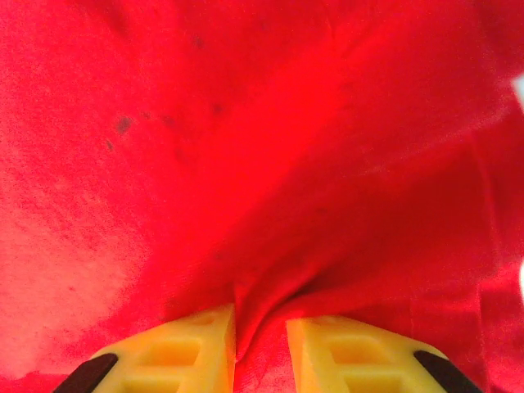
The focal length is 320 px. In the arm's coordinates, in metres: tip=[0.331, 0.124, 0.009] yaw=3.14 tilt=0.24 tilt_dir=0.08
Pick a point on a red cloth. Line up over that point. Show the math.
Red cloth: pixel (284, 159)
Going straight down, the gripper lands at: (263, 318)
Error right in the image ≈ 0.005 m
Error up in the image ≈ 0.048 m
Image right, in the arm's axes = (cos(yaw), sin(yaw)) = (cos(3.14), sin(3.14)) = (-1.000, 0.002)
Image up, in the arm's axes = (-sin(yaw), cos(yaw)) = (-0.002, -1.000)
Move = error right × image right + error up × image up = 0.005 × (-1.000, 0.002) + 0.048 × (-0.002, -1.000) = (-0.005, -0.048) m
New position = tip + move = (0.331, 0.124) + (-0.005, -0.048) = (0.326, 0.076) m
Distance to move = √((-0.005)² + (-0.048)²) = 0.048 m
Lined up to begin with (within 0.02 m)? 0.048 ≥ 0.02, so no
